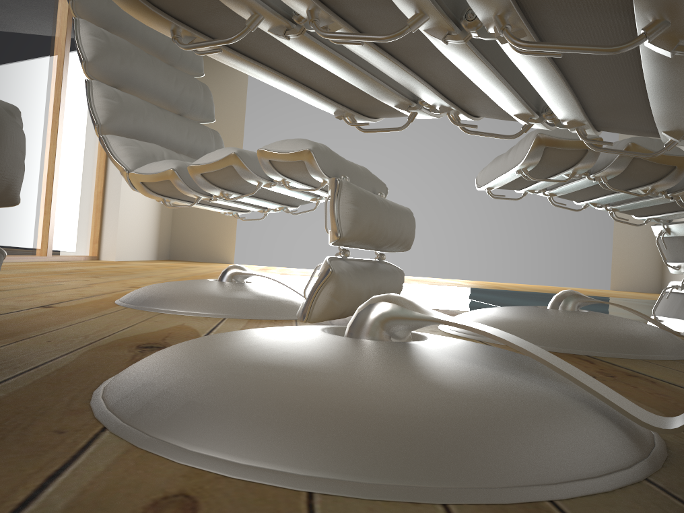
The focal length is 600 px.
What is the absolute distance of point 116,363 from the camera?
71cm

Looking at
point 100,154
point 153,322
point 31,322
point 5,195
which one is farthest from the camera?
point 100,154

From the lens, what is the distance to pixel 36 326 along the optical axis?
96 centimetres

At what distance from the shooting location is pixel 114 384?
0.55 metres

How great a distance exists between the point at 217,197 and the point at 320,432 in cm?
106

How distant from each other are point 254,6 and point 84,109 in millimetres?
4209

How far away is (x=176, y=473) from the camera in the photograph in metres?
0.38

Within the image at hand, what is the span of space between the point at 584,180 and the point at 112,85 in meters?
1.15

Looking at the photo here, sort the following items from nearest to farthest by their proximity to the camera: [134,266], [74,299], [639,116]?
1. [639,116]
2. [74,299]
3. [134,266]

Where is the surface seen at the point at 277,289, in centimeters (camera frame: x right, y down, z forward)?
(-16, 8, 148)

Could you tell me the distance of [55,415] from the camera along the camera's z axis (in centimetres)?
49

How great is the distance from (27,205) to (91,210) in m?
1.10

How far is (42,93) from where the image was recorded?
3520 mm

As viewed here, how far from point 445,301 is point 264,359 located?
198cm

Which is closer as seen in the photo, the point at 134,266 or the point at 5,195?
the point at 5,195

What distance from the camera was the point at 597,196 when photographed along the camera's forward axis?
1410mm

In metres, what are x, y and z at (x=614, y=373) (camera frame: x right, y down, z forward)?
(0.41, 0.18, 0.90)

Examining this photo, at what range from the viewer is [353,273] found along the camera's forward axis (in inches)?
49.1

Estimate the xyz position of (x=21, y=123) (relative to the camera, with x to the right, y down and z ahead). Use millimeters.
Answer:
(-376, -156, 695)

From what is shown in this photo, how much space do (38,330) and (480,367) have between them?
71cm

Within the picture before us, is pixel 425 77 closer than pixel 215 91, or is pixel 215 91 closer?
pixel 425 77

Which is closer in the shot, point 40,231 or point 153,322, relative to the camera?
point 153,322

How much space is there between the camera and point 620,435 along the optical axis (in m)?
0.47
